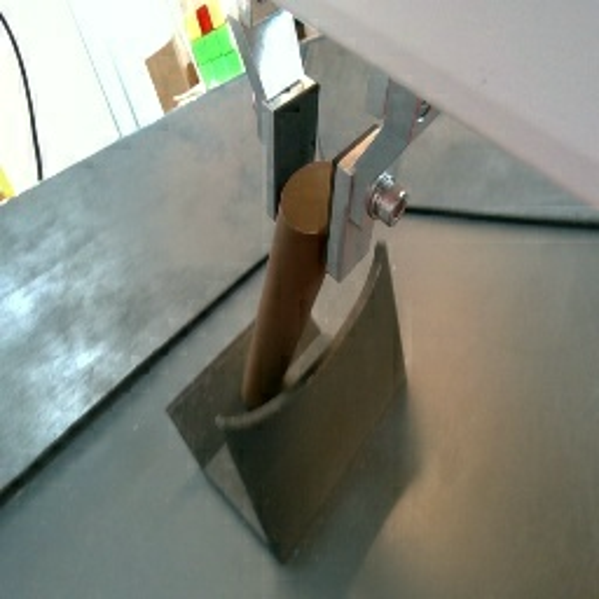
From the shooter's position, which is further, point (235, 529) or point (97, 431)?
point (97, 431)

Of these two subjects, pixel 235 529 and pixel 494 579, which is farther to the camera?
pixel 235 529

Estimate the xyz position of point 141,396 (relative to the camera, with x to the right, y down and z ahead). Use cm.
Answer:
(-13.9, 6.5, 33.5)

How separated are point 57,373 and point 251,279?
20.3 cm

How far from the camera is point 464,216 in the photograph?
357 millimetres

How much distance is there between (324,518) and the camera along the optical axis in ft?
0.643

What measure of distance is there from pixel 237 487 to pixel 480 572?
0.131 metres

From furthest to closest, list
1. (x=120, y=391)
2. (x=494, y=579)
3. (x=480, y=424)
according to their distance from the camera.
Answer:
(x=120, y=391) → (x=480, y=424) → (x=494, y=579)

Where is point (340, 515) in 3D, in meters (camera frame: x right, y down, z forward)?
(0.025, 0.085, 0.193)

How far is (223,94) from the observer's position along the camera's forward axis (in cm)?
50.9

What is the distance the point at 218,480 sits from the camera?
227mm

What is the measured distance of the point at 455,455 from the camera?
0.641ft

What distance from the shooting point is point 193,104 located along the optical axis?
48.9 cm

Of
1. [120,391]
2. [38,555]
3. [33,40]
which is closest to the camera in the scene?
[38,555]

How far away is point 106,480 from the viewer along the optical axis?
0.273m

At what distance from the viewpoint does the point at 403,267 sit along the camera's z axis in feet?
1.097

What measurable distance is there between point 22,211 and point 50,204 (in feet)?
0.085

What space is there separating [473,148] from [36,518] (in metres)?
0.445

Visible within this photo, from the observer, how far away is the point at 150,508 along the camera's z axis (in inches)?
9.45

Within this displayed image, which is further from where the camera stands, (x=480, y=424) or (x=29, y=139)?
(x=29, y=139)

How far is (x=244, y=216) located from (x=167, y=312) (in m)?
0.131

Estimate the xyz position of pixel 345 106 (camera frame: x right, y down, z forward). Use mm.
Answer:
(73, -204, 507)

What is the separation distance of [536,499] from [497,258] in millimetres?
169
